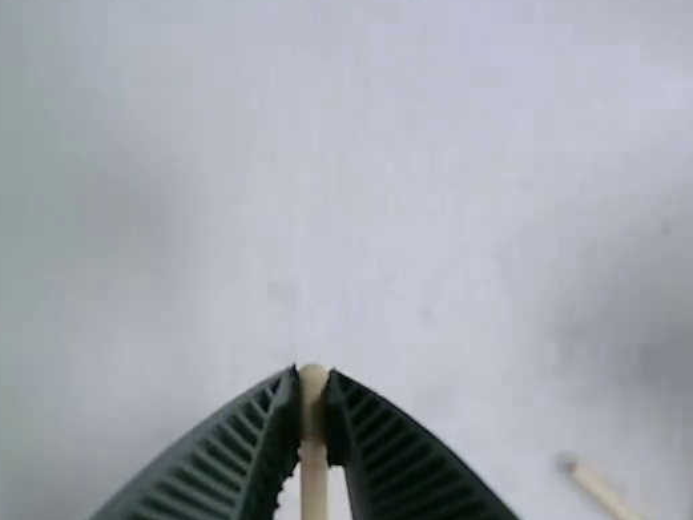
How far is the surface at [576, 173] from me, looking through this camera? 18.2 cm
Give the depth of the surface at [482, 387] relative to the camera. 19.5 cm
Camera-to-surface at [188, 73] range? 19.0 cm
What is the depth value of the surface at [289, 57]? 18.6 cm
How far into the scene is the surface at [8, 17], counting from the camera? 19.4 cm
